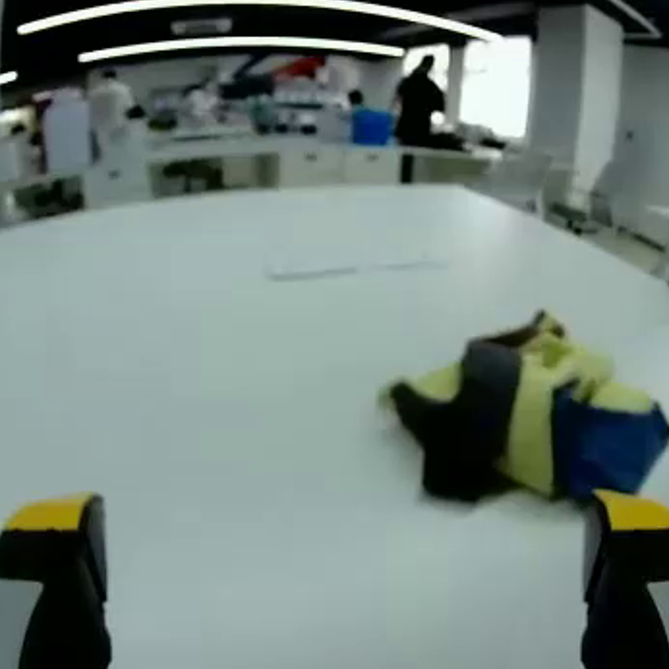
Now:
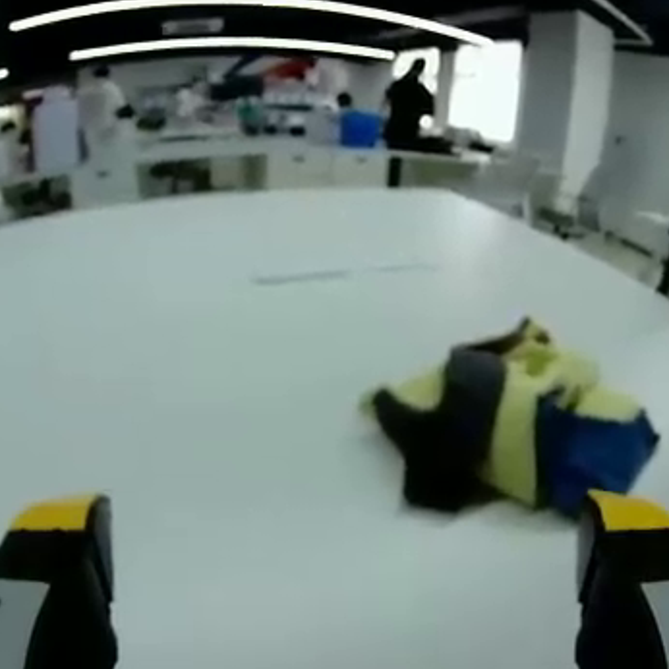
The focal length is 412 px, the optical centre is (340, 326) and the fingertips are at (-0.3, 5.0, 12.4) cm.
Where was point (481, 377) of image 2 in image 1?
[497, 369]
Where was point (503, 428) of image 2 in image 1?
[520, 420]
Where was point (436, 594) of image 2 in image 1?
[451, 583]
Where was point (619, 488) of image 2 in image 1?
[630, 484]
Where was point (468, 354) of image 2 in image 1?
[485, 347]
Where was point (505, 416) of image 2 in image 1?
[521, 408]
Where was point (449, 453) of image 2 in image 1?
[467, 444]
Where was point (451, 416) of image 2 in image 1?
[468, 408]
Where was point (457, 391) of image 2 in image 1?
[473, 384]
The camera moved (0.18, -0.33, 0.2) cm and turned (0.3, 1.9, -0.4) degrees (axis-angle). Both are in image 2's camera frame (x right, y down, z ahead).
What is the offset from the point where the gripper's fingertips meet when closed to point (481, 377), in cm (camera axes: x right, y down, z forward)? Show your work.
Same point in image 1: (497, 369)
Lens distortion: small
Without the rotation = (497, 369) rotated by (-0.3, -1.9, 0.4) degrees = (481, 372)
Disparity in y = 372 - 377 = -5 px, too small to triangulate
Depth: about 27.5 cm
Right of the camera: about 9.9 cm
Down from the camera: about 3.6 cm
From the fingertips = (right, down, depth) - fingertips = (9.9, 3.6, 27.5) - (-0.3, 5.0, 12.4) = (10.2, -1.4, 15.1) cm
Would closing now pinch that exact spot? no
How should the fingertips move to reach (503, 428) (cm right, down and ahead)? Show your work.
Same point in image 1: (520, 420)
Lens distortion: too large to triangulate
Depth: about 25.3 cm
Right of the camera: about 10.9 cm
Down from the camera: about 6.8 cm
From the fingertips = (right, down, depth) - fingertips = (10.9, 6.8, 25.3) - (-0.3, 5.0, 12.4) = (11.2, 1.8, 12.9) cm
Would closing now pinch that exact spot? no
